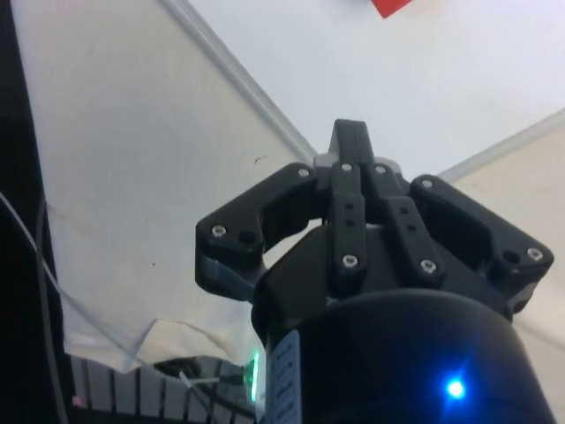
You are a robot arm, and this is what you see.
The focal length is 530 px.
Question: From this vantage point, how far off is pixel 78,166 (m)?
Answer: Maybe 0.568 m.

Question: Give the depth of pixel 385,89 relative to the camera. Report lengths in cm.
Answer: Approximately 48.3 cm.

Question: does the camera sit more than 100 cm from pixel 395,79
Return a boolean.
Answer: False

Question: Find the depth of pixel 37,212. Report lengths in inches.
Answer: Close to 24.8 in.

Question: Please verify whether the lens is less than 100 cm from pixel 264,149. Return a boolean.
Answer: True

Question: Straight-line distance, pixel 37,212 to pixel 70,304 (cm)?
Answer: Approximately 15.4 cm.

